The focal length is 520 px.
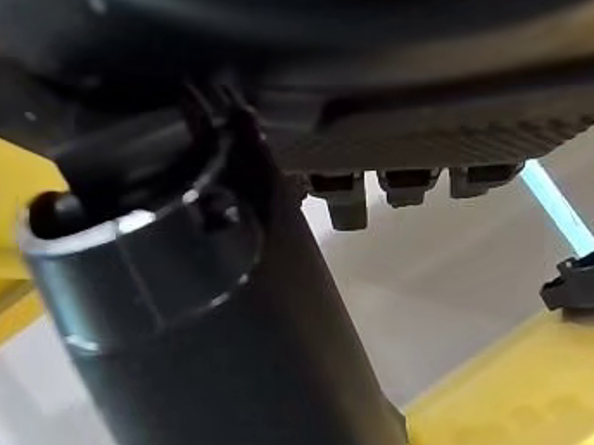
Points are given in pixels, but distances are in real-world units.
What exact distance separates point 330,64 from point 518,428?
31.4cm

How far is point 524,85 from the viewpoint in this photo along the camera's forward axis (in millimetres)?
61

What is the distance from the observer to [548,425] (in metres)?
0.277

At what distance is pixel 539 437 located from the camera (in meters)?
0.271

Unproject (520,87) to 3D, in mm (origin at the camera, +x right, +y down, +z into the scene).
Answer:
(26, -15, 61)

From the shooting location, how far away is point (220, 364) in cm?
6.1

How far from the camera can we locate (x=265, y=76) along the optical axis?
0.060 m

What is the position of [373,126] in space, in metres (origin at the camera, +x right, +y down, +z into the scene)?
(0.010, -0.012, 0.069)

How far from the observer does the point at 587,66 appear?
0.058 m

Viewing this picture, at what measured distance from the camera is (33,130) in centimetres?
6.2

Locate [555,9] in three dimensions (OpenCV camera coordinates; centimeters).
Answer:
(2.5, -2.1, 5.2)

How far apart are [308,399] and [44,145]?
42 mm

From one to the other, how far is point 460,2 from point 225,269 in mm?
36

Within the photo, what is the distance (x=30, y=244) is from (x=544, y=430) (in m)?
0.300

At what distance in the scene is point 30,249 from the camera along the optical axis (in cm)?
6.0

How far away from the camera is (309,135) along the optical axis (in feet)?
0.230

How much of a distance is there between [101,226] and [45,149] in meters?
0.011

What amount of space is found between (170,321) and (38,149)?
25 mm
